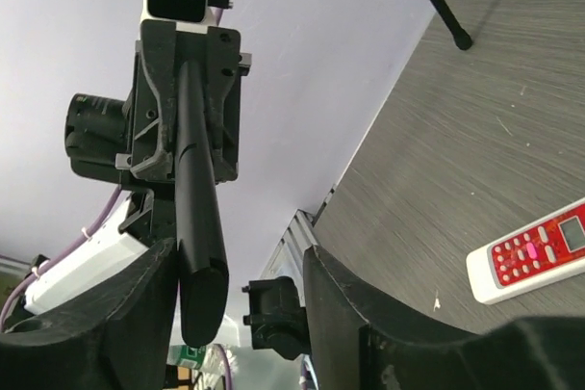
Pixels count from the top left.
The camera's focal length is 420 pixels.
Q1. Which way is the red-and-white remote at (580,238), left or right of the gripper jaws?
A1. Hmm, right.

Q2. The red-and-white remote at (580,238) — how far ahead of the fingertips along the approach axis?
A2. 103 millimeters from the fingertips.

